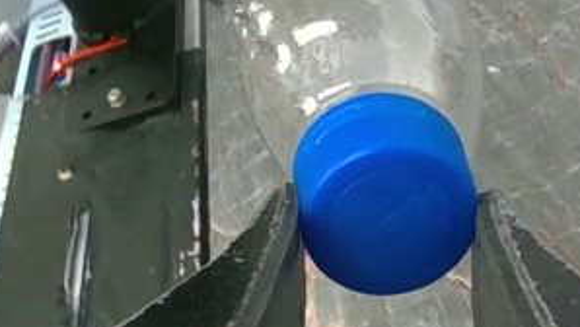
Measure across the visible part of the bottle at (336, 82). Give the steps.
Real size ≈ 4.8 cm
Edge pixels: (247, 104), (476, 49)
Size in the image = √((476 − 247)² + (104 − 49)²) = 236 px
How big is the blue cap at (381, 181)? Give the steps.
Real size ≈ 3.3 cm
Edge pixels: (360, 95), (409, 291)
Size in the image = √((409 − 360)² + (291 − 95)²) = 202 px
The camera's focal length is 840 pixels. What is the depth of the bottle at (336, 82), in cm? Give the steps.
Distance from the camera = focal length × real size ÷ size in the image = 840 × 4.8 ÷ 236 = 17.1 cm
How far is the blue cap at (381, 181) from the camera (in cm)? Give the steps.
Distance from the camera = focal length × real size ÷ size in the image = 840 × 3.3 ÷ 202 = 13.7 cm
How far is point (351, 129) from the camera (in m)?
0.137
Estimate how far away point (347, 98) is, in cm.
14.7
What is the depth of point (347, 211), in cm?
13.3
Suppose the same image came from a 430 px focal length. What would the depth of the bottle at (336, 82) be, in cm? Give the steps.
Distance from the camera = focal length × real size ÷ size in the image = 430 × 4.8 ÷ 236 = 8.7 cm
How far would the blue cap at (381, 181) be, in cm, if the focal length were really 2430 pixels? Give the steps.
Distance from the camera = focal length × real size ÷ size in the image = 2430 × 3.3 ÷ 202 = 39.7 cm
